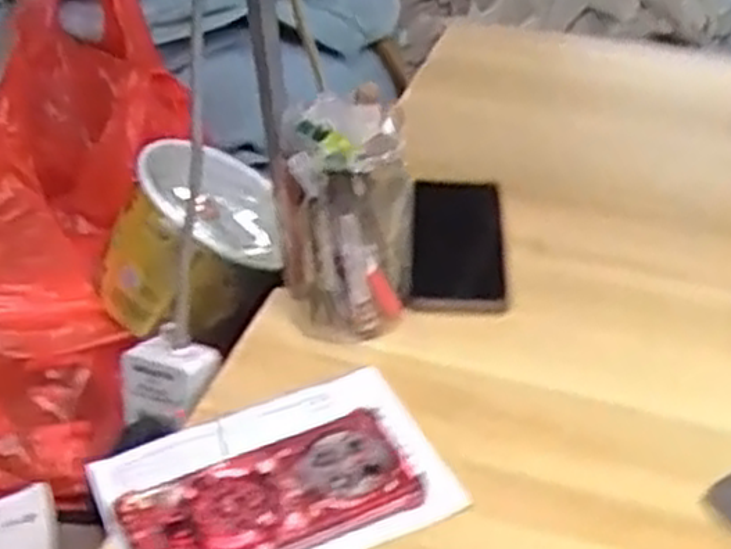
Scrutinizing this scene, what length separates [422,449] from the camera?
627 millimetres

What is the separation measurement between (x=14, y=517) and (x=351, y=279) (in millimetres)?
321

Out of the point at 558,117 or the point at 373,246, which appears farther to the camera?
the point at 558,117

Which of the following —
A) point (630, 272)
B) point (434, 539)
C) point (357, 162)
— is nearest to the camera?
point (434, 539)

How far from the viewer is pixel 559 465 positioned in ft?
2.06

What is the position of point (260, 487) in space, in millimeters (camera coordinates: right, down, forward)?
(-60, 121, 595)

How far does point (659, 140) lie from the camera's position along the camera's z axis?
1.03m

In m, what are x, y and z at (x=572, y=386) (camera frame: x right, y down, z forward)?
(0.135, 0.073, 0.673)

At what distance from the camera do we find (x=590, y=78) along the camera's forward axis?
1026mm

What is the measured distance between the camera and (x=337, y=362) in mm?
695

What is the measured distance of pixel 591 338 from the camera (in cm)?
70.1

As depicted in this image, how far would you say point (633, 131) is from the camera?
1.02m

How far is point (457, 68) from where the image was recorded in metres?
0.99

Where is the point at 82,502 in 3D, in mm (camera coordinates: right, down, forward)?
(-216, 174, 807)

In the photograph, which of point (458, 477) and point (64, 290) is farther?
point (64, 290)

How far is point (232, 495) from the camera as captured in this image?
0.59 m

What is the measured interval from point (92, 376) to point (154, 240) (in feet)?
0.42

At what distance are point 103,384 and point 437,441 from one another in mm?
315

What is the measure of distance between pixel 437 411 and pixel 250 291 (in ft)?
0.64

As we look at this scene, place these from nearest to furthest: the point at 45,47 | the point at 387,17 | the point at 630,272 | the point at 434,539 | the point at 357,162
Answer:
the point at 434,539, the point at 357,162, the point at 630,272, the point at 45,47, the point at 387,17

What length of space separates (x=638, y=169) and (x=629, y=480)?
18.62 inches

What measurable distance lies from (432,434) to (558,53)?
0.52m

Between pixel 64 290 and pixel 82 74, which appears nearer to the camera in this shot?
pixel 64 290
